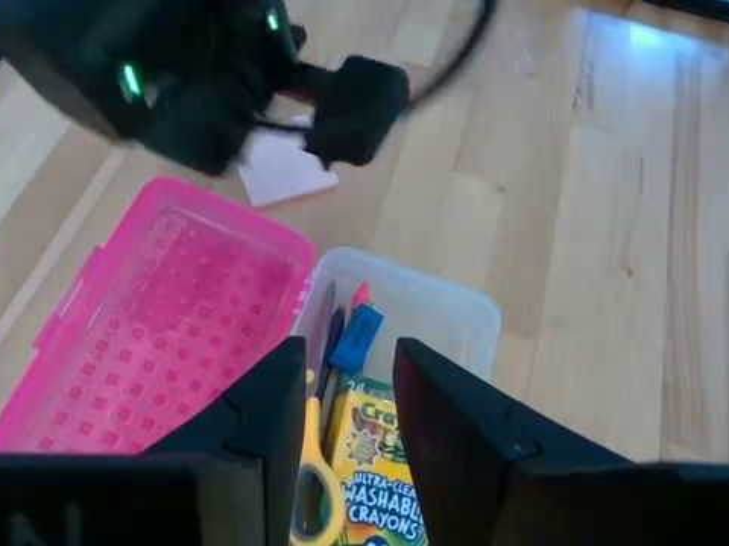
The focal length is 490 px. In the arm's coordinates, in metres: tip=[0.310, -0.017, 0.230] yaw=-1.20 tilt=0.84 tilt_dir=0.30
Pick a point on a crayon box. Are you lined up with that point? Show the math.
Crayon box: pixel (386, 486)
Spot straight below the gripper: (296, 476)
Error right in the image ≈ 0.051 m
Error up in the image ≈ -0.010 m
Image right, in the arm's axes = (cos(yaw), sin(yaw)) = (cos(-1.20), sin(-1.20)) = (0.362, -0.932)
Image up, in the arm's axes = (-sin(yaw), cos(yaw)) = (0.932, 0.362)
Move = error right · image right + error up · image up = 0.051 · (0.362, -0.932) + (-0.010) · (0.932, 0.362) = (0.009, -0.051) m
Target = tip + move = (0.310, -0.017) + (0.009, -0.051) = (0.319, -0.068) m
Distance to move = √(0.009² + (-0.051)²) = 0.052 m
Lined up (within 0.02 m)? 0.052 ≥ 0.02, so no
